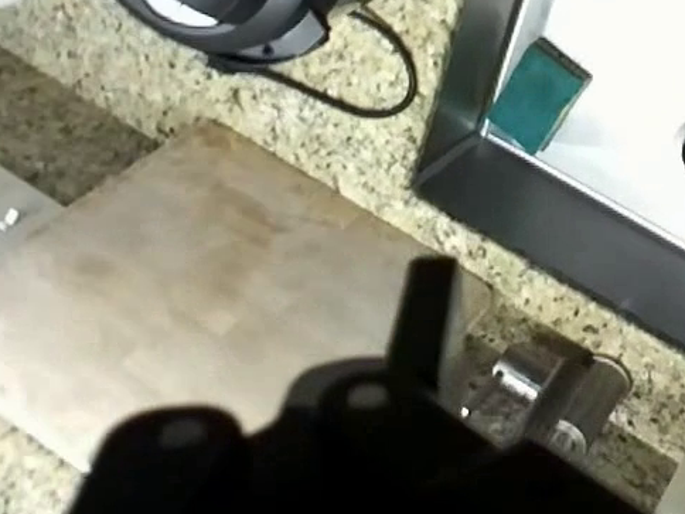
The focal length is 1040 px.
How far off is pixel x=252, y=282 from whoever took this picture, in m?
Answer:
1.012
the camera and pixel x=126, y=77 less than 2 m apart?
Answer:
yes
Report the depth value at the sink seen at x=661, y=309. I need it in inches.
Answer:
37.9
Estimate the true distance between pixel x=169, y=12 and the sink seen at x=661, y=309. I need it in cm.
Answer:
52.1
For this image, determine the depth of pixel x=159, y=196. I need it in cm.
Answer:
108.4
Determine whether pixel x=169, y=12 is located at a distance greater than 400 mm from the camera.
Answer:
yes
